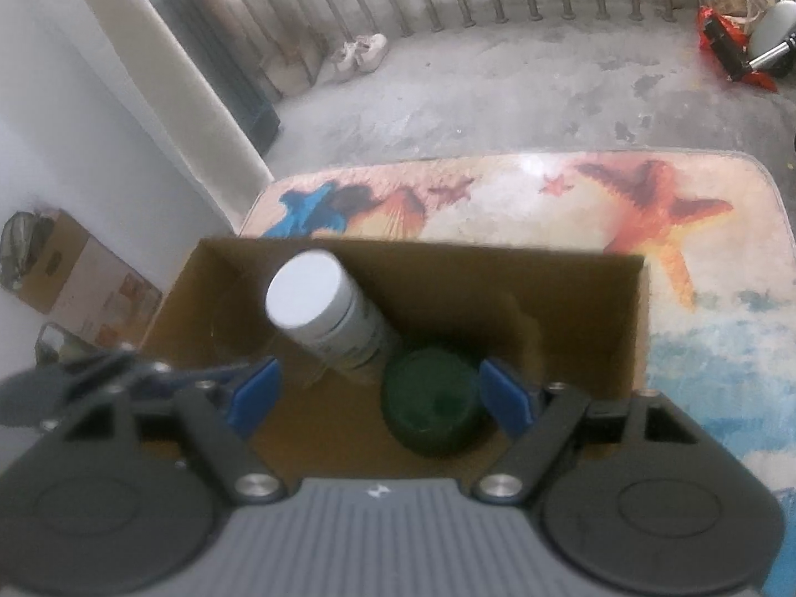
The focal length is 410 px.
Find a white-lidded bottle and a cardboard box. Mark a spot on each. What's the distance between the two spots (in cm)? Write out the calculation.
White-lidded bottle: pixel (312, 299), depth ~ 25.1 cm
Cardboard box: pixel (567, 316), depth ~ 23.3 cm
Gap in the image plane ~ 15.8 cm
Depth gap = 25.1 - 23.3 = 1.8 cm
Total distance = sqrt(gap in the image plane**2 + depth gap**2) = sqrt(15.8**2 + 1.8**2) = 15.9 cm
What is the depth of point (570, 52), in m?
1.431
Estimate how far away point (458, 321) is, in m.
0.287
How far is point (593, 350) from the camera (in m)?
0.251
